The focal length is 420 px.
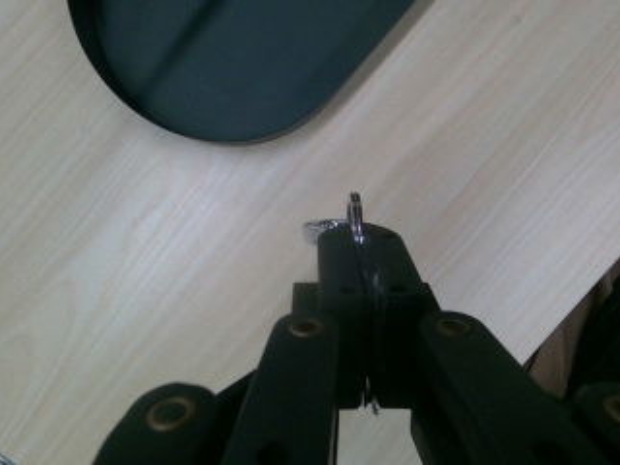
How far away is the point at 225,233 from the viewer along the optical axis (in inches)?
9.92

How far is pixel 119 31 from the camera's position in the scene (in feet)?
0.77

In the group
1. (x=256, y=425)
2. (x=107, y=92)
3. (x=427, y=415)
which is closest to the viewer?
(x=256, y=425)

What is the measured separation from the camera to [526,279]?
263 mm

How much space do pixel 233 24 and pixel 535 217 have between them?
0.21 m

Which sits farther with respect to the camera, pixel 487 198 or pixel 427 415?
pixel 487 198

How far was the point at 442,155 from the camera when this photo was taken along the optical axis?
0.25 metres

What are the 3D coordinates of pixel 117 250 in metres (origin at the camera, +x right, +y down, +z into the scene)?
(-0.114, 0.011, 0.251)

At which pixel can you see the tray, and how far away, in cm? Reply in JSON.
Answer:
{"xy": [225, 95], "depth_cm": 24.3}

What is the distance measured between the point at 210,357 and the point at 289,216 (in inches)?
3.97

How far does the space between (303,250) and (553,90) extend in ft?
0.59

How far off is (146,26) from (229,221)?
119 mm

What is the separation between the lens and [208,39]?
0.24m

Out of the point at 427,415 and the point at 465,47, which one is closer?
the point at 427,415

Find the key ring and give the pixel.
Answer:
(353, 208)

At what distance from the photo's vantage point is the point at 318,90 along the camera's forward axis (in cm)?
24.5

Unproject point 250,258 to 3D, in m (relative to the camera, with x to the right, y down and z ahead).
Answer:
(-0.036, 0.016, 0.255)

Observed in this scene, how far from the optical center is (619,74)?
25.1 cm

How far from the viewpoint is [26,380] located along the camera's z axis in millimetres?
258
